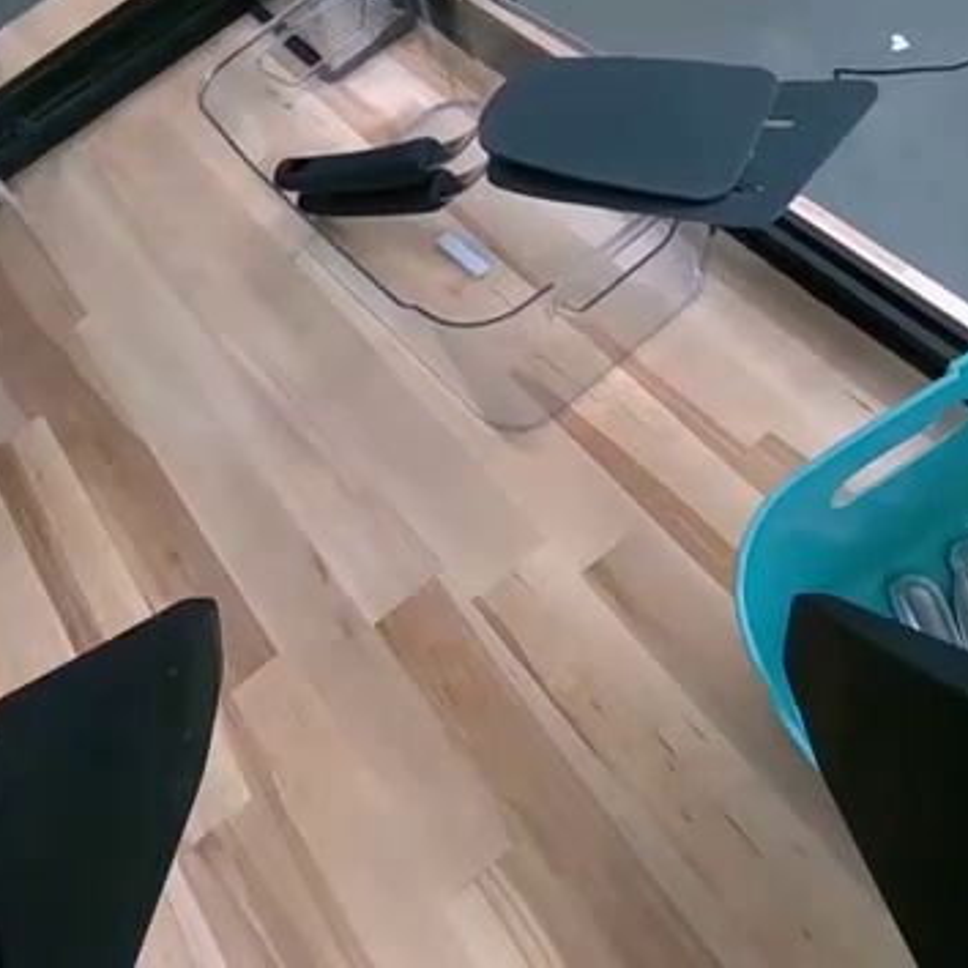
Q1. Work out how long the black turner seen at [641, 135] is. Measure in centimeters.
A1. That's around 15.0 cm.

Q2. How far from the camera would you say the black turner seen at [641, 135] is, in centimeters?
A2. 37.3 cm from the camera.

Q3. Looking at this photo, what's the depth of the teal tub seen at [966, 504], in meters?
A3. Somewhere near 0.363 m.

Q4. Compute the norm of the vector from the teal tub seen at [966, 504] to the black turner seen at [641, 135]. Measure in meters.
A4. Around 0.204 m.

